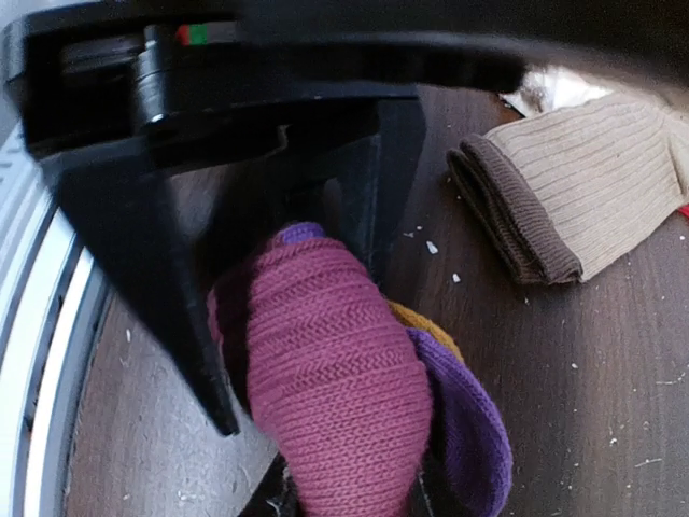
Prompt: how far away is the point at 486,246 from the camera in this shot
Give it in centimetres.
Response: 14.4 centimetres

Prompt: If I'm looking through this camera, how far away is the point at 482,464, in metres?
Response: 0.076 metres

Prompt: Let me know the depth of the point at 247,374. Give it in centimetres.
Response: 8.0 centimetres

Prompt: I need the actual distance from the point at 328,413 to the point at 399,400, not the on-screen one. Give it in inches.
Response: 0.5 inches

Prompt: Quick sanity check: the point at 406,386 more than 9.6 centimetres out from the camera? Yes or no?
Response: no

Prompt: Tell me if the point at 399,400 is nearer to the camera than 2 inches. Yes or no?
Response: no

